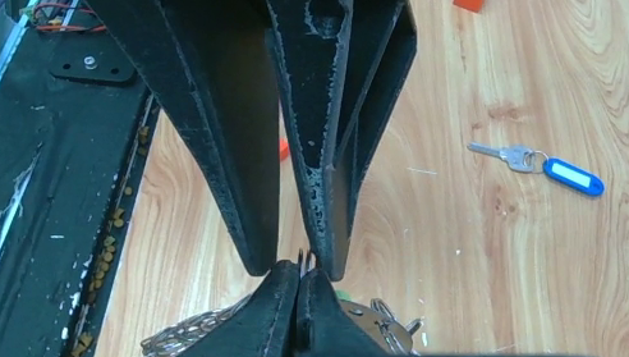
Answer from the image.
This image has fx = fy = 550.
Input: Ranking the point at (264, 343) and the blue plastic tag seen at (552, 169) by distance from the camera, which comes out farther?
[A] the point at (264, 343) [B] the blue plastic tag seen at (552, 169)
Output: B
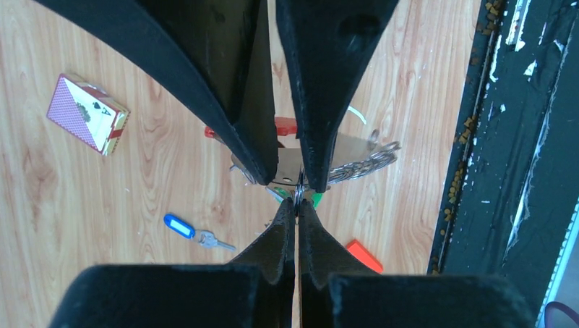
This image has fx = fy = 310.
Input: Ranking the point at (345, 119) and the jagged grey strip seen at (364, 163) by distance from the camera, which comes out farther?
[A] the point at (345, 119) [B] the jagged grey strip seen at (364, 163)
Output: A
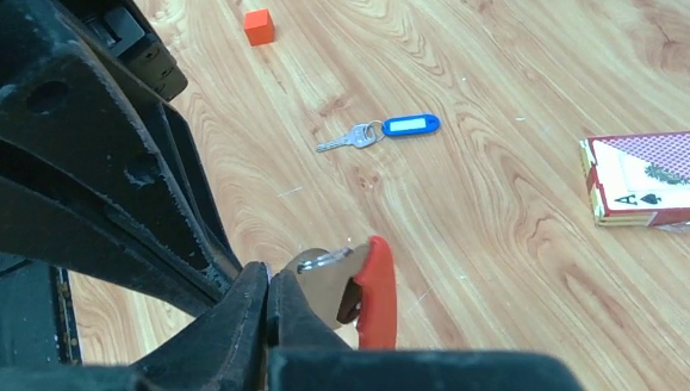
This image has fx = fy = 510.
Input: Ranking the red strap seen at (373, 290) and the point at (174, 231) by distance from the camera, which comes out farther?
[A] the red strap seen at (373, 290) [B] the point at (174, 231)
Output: A
